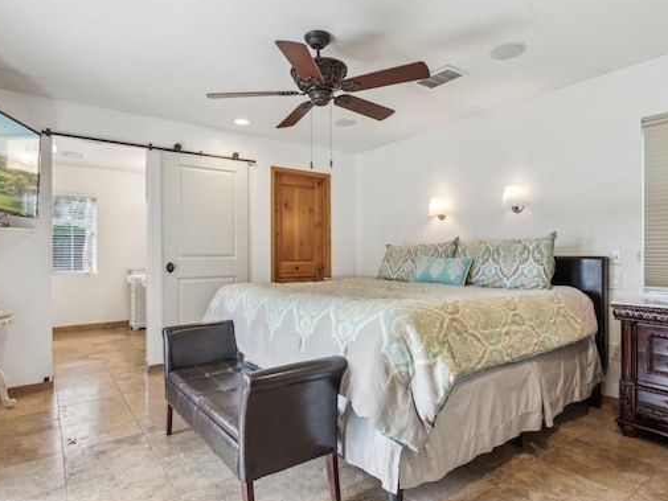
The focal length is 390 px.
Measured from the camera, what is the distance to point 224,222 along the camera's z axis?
4351 mm

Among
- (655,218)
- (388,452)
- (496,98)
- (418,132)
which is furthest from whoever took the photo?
(418,132)

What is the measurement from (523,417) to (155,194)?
3.69 meters

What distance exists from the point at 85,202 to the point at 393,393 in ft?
19.3

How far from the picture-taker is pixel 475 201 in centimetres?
390

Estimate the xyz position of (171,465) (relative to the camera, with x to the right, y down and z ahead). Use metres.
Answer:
(-0.89, 1.18, 2.15)

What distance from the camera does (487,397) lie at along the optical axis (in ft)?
6.61

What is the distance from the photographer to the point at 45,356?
346 centimetres

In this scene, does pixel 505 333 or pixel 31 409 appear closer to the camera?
pixel 505 333

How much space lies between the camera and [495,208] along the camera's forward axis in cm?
373

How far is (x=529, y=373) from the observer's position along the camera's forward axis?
7.44 ft

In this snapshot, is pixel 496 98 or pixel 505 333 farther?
pixel 496 98

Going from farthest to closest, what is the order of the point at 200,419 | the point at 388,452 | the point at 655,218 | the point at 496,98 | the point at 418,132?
the point at 418,132
the point at 496,98
the point at 655,218
the point at 200,419
the point at 388,452

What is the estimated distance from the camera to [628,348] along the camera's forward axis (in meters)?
2.41

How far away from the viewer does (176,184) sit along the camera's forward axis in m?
4.06

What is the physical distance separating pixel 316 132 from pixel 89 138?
2237 mm

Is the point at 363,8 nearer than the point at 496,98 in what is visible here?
Yes

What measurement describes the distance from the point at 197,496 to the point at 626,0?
339 centimetres

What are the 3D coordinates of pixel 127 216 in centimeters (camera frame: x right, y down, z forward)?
(-320, -53, 616)

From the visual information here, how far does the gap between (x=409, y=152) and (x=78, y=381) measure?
13.6ft

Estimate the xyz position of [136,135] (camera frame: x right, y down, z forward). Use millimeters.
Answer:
(-1942, -1135, 3919)

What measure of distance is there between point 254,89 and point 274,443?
2.72 metres

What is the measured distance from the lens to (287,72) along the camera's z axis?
9.65ft
